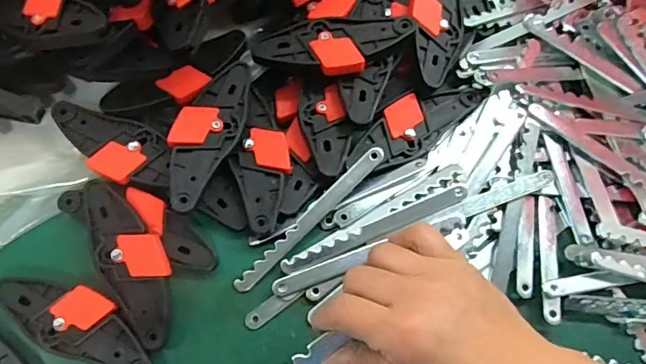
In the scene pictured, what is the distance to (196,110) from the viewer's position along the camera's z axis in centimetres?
35.5

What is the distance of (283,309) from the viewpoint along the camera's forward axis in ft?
1.131

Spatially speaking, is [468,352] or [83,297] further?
[83,297]

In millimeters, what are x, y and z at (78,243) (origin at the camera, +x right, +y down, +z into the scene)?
(-185, 47, 348)

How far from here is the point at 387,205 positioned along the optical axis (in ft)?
1.207

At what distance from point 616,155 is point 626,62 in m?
0.075

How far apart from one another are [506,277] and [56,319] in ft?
1.064

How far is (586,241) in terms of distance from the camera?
14.66 inches

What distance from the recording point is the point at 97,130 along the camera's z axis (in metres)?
0.356

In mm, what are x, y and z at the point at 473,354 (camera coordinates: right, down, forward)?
(71, 82, 230)

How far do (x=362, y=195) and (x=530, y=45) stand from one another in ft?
0.619

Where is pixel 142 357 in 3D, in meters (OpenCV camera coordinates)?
(-0.125, 0.121, 0.319)

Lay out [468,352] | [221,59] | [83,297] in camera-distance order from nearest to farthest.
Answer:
1. [468,352]
2. [83,297]
3. [221,59]

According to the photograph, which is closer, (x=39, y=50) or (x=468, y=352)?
(x=468, y=352)

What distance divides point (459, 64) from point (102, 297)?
339mm

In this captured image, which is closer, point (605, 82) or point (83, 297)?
point (83, 297)

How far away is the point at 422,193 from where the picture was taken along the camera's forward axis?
370 mm

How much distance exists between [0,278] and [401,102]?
334mm

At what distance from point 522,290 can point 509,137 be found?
0.383 feet

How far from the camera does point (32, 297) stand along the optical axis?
0.328 meters

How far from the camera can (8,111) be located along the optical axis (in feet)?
1.136

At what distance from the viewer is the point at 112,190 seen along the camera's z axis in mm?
344

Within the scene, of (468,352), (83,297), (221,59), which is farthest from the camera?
(221,59)
